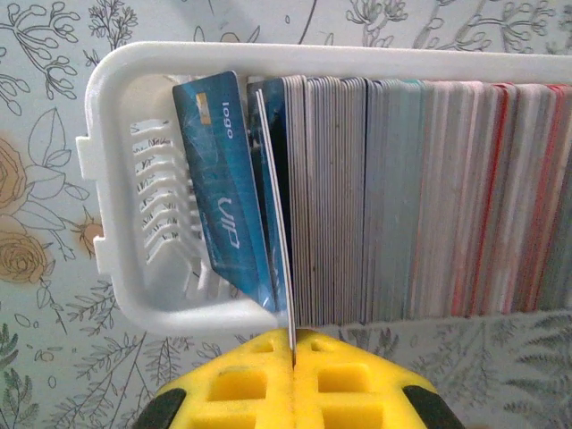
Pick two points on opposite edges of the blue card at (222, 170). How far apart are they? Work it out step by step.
Real size ≈ 8.0 cm
Endpoints: (203, 79), (248, 295)
Apparent size = √((248 − 203)² + (295 − 79)²) = 221 px
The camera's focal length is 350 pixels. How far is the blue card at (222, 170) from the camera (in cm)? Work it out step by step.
Distance from the camera = focal length × real size ÷ apparent size = 350 × 8.0 ÷ 221 = 12.7 cm
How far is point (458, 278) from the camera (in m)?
0.126
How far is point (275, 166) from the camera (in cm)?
10.9
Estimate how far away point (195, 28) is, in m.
0.140
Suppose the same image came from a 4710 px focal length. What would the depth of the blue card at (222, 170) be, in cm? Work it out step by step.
Distance from the camera = focal length × real size ÷ apparent size = 4710 × 8.0 ÷ 221 = 170.5 cm
